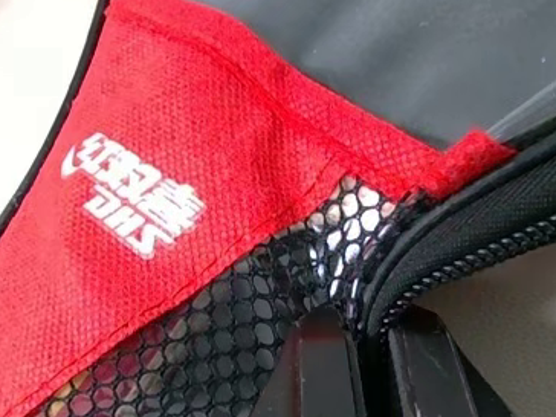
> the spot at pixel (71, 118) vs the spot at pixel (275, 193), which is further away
the spot at pixel (71, 118)
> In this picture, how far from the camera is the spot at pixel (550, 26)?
approximately 9.6 centimeters
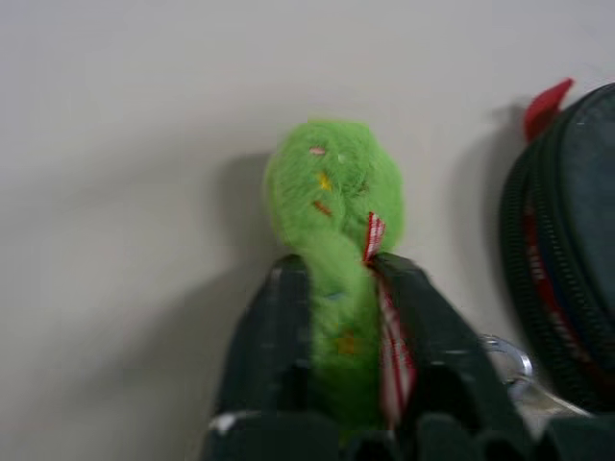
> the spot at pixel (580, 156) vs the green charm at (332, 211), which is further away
the spot at pixel (580, 156)
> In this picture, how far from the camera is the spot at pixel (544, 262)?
approximately 11.2 centimeters
